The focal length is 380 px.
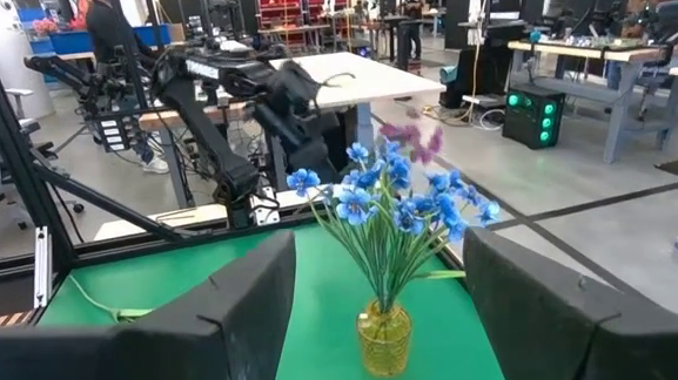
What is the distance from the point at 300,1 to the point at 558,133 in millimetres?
3544

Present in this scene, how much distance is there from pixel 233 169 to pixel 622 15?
11.729 feet

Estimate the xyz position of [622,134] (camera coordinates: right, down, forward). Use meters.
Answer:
(2.147, -0.424, 2.867)

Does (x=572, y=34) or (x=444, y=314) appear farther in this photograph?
(x=572, y=34)

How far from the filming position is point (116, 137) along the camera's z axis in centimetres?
197.5

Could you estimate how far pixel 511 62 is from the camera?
362.8 centimetres

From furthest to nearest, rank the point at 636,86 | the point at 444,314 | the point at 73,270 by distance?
the point at 636,86 → the point at 73,270 → the point at 444,314

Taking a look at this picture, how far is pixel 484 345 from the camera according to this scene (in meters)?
0.54

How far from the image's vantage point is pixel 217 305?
0.06m

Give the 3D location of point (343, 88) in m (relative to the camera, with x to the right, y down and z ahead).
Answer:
(0.025, -0.571, 2.130)

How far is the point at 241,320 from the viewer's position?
6.6 centimetres

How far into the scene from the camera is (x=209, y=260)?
2.525 ft

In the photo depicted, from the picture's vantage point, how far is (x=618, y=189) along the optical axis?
2.54 m

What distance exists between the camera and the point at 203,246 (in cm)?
81.4

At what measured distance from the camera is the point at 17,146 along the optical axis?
0.67 metres

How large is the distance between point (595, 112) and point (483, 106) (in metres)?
0.99

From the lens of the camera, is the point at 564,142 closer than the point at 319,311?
No

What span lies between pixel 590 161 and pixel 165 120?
3.03 metres

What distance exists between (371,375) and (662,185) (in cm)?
293.1

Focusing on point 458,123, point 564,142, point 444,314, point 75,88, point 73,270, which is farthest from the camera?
point 458,123

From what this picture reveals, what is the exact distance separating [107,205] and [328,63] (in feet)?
8.11

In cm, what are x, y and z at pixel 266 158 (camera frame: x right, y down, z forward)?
(-45.2, -19.3, 235.4)
